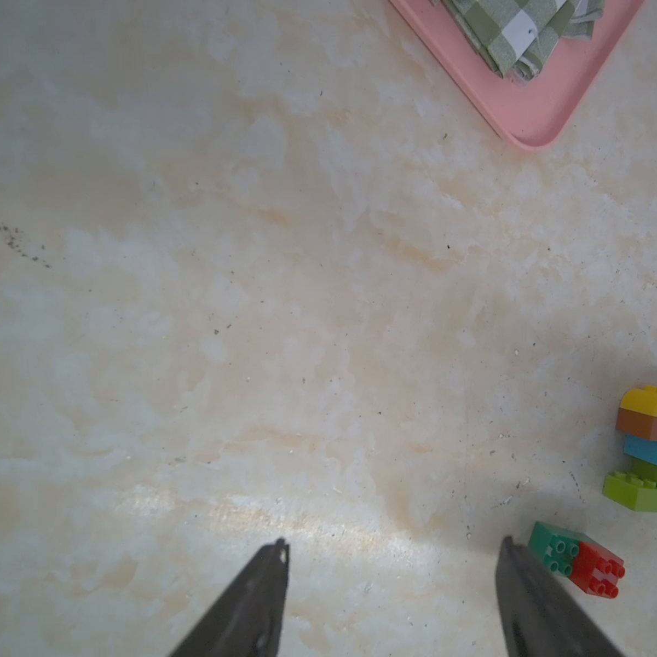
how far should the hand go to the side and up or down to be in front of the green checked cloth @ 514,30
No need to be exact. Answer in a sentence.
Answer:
Lining up the fingers on the green checked cloth @ 514,30 means moving them 9 cm right and 15 cm up.
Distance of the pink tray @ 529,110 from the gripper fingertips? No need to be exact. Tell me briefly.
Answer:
Distance from the fingertips to the pink tray @ 529,110: 29 cm.
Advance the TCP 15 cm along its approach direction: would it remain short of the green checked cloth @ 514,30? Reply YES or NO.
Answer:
YES
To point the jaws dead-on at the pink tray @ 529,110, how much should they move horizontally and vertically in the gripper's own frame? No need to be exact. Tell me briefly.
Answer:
Move the gripper 11 cm right and 11 cm up.
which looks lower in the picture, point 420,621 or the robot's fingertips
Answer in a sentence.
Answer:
Point 420,621 is lower in the picture.
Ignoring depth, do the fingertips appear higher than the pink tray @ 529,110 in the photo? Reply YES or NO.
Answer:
NO.
